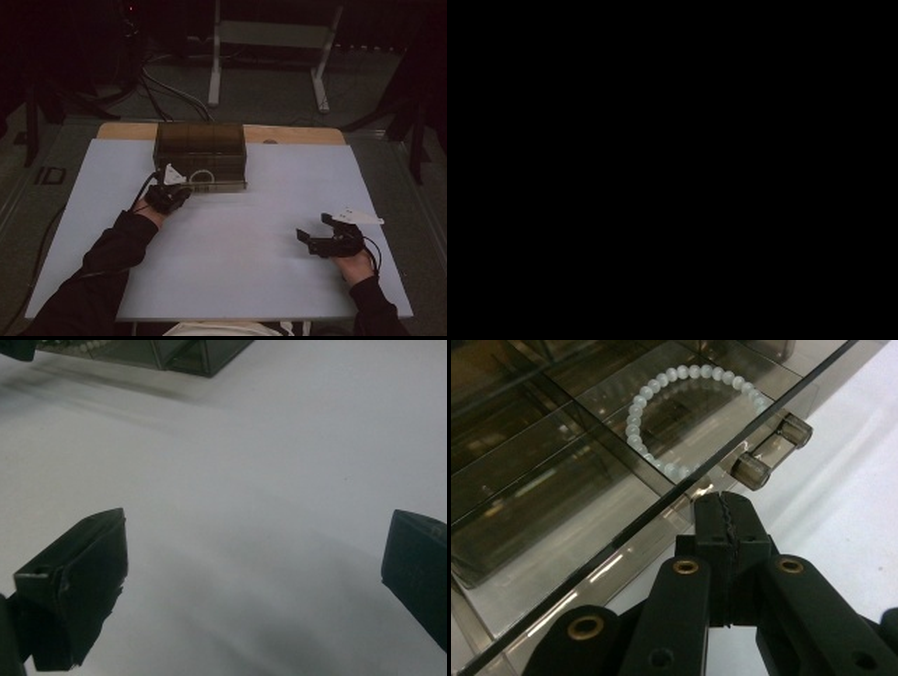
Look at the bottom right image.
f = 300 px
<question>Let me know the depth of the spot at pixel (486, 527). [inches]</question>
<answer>6.1 in</answer>
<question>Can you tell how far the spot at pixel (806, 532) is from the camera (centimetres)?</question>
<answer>14.1 cm</answer>
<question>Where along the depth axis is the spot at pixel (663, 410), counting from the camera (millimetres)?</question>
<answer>185 mm</answer>
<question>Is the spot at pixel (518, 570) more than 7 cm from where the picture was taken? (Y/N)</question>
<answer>Y</answer>
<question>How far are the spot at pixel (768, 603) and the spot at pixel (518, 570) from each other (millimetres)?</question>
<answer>125 mm</answer>
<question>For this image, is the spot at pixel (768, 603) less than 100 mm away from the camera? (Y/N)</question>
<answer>Y</answer>
